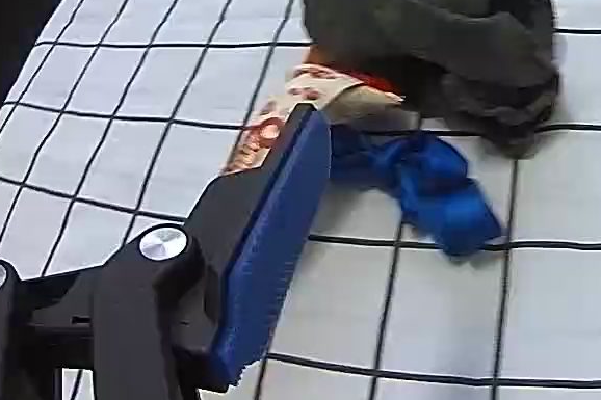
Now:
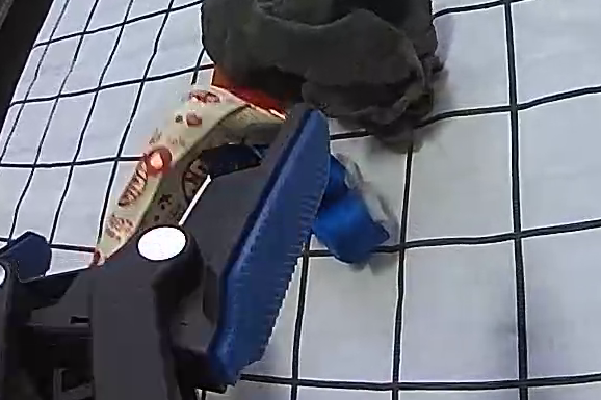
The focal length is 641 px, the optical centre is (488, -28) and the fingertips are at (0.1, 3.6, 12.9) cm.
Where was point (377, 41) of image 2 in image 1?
[517, 44]
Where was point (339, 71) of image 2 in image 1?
[481, 67]
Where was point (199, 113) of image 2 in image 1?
[315, 87]
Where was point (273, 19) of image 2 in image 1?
[423, 5]
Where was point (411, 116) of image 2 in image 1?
[535, 122]
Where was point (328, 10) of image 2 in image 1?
[481, 6]
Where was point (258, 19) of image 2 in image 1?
[402, 4]
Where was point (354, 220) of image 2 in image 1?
[472, 214]
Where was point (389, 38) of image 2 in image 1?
[527, 45]
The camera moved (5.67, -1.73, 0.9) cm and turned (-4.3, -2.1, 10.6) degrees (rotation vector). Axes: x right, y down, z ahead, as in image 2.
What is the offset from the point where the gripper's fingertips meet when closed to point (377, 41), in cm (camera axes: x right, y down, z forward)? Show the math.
In image 1: (517, 44)
Lens distortion: small
With the camera's turn undone = (517, 44) rotated by (4.3, 2.1, -10.6) degrees = (549, -13)
Disparity in x = 549 − 377 = 172 px
Pixels from centre = 549 − 488 = 61 px
Depth = (focal length × move right − pixels from centre × move ahead) / disparity = (641 × 5.67 − 61 × 0.9) / 172 = (3634.47 − 54.9) / 172 = 3579.57 / 172 = 20.8 cm
Right of the camera = (x − centre x) × depth / focal length = (377 − 488) × 20.8 / 641 = -3.6 cm
Down from the camera = (y − centre y) × depth / focal length = (41 − (-28)) × 20.8 / 641 = 2.2 cm
Offset = (right, down, depth) − fingertips = (-3.6, 2.2, 20.8) − (0.1, 3.6, 12.9) = (-3.7, -1.4, 7.9) cm
Between the fingers? no
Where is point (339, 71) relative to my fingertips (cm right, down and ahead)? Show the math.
In image 1: (481, 67)
Lens distortion: small
With the camera's turn undone = (481, 67) rotated by (4.3, 2.1, -10.6) degrees = (517, 16)
Disparity in x = 517 − 339 = 178 px
Pixels from centre = 517 − 488 = 29 px
Depth = (focal length × move right − pixels from centre × move ahead) / disparity = (641 × 5.67 − 29 × 0.9) / 178 = (3634.47 − 26.1) / 178 = 3608.37 / 178 = 20.3 cm
Right of the camera = (x − centre x) × depth / focal length = (339 − 488) × 20.3 / 641 = -4.7 cm
Down from the camera = (y − centre y) × depth / focal length = (71 − (-28)) × 20.3 / 641 = 3.1 cm
Offset = (right, down, depth) − fingertips = (-4.7, 3.1, 20.3) − (0.1, 3.6, 12.9) = (-4.8, -0.5, 7.4) cm
Between the fingers? no
